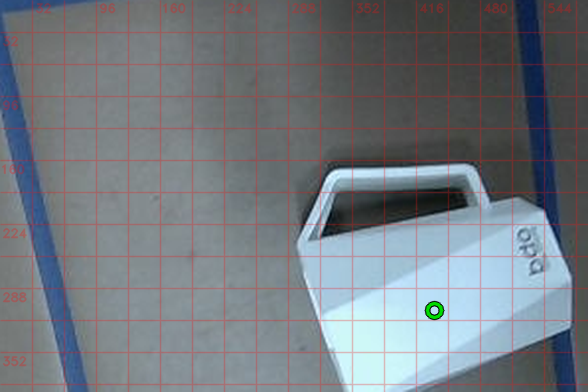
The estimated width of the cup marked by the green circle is 0.107 meters.
